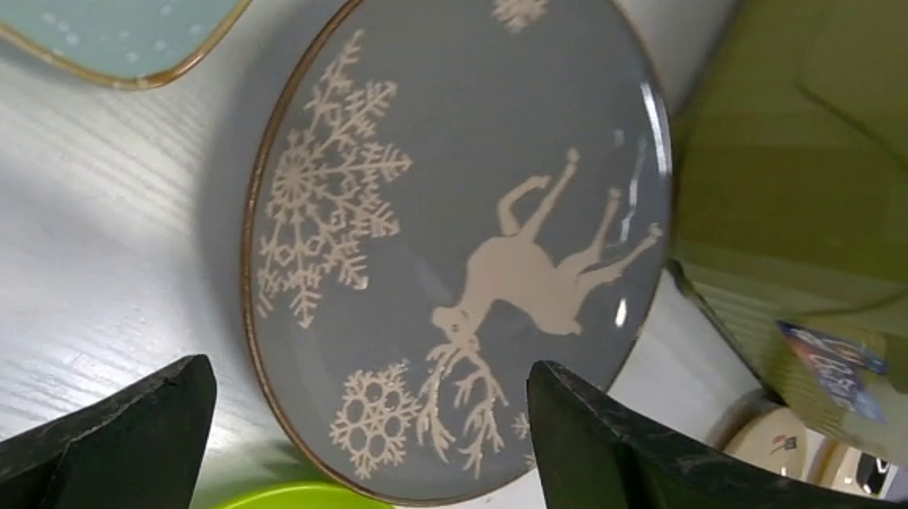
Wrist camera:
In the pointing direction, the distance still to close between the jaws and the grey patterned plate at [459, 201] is 10.7 cm.
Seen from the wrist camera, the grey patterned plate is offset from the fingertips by 3.2 cm right.
